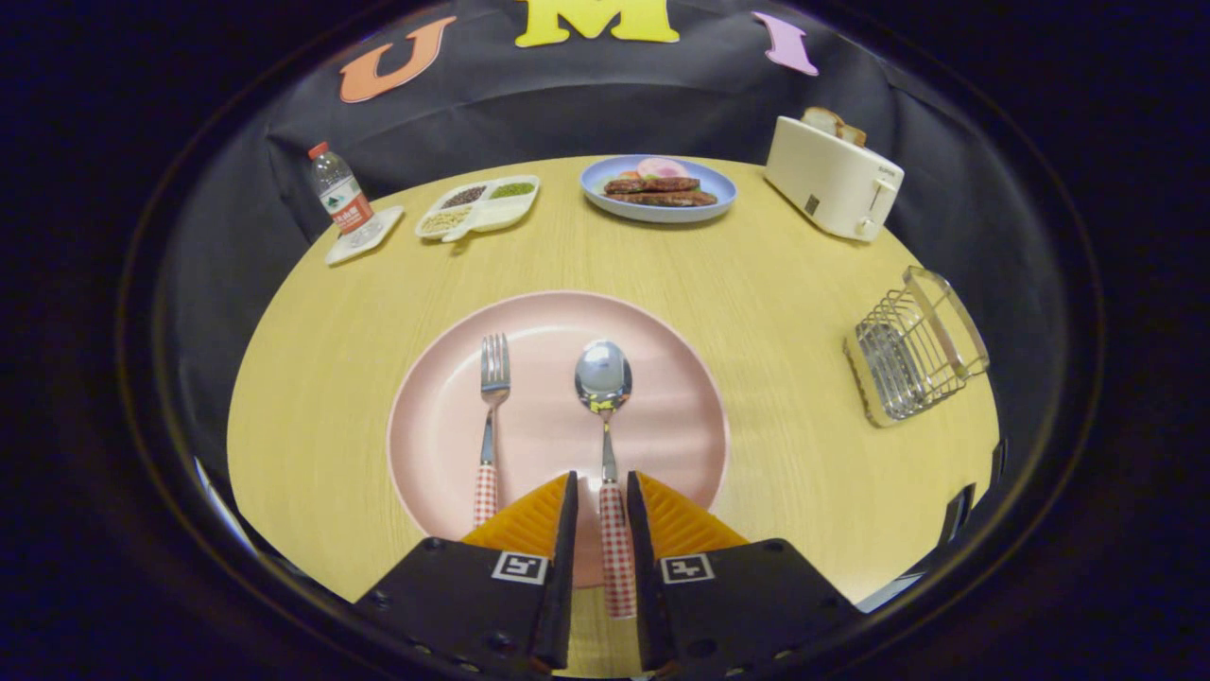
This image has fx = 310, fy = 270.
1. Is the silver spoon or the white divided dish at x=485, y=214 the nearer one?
silver spoon
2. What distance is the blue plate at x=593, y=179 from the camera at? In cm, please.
34.7
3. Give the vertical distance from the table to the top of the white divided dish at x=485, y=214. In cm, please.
2.1
